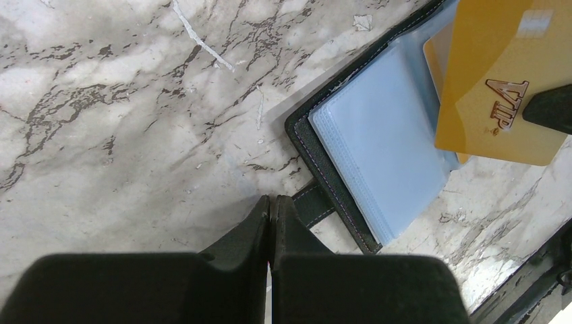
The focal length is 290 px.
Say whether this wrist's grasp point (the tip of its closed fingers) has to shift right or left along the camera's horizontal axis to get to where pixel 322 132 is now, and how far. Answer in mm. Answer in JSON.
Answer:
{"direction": "right", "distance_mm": 23}

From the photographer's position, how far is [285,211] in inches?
4.62

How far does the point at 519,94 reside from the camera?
12.8 cm

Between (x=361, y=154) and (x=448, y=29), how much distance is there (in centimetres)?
7.9

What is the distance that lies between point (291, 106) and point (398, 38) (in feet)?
0.216

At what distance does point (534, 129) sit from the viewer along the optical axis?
5.25 inches

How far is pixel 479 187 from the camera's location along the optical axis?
0.727ft

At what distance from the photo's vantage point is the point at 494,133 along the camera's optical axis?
0.143 metres

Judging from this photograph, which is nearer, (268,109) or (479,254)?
(268,109)

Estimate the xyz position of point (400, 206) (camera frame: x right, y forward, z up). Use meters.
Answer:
(0.064, 0.167, -0.024)

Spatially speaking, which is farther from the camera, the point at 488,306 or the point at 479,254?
the point at 488,306

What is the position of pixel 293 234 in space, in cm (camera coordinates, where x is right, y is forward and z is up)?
(0.2, 9.3, -2.2)

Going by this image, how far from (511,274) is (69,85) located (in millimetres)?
369

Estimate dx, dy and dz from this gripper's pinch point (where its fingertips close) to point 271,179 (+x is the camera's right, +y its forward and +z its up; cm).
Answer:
(-0.2, 0.1, 1.1)

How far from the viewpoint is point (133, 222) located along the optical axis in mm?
129

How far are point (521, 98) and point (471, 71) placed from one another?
0.024 meters

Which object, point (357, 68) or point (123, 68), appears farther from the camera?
point (357, 68)

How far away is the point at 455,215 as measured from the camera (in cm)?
21.9

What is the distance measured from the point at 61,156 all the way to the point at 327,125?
110 mm

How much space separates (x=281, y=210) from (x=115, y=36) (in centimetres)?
9.2

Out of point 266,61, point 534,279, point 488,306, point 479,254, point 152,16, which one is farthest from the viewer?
point 534,279

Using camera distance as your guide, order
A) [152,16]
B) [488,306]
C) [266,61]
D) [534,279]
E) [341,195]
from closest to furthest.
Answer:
[152,16]
[266,61]
[341,195]
[488,306]
[534,279]

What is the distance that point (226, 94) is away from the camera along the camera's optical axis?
130 millimetres

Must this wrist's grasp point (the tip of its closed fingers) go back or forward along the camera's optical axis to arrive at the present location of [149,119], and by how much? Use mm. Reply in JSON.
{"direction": "back", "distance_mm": 28}

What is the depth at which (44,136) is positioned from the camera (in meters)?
0.108

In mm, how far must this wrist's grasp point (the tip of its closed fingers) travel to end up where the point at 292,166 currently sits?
21

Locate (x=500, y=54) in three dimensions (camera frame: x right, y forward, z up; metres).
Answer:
(0.089, 0.122, 0.047)
